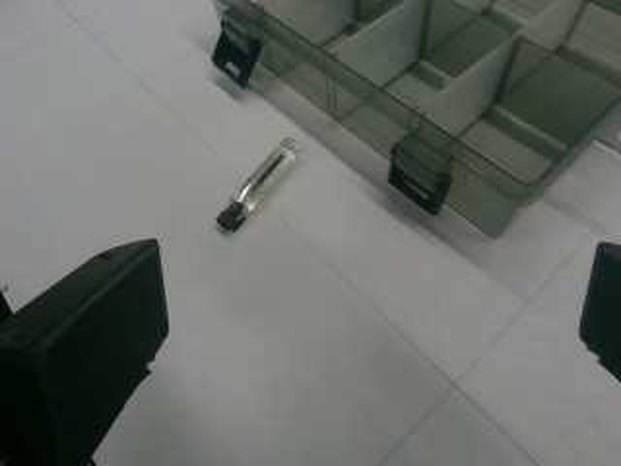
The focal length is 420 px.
Say the depth of point 447,383. [metres]
=> 0.149
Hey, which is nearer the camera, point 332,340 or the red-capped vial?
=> no red-capped vial in this image
Range to point 286,197? [metres]
=> 0.194
Find a vial and give the pixel.
=> 259,181
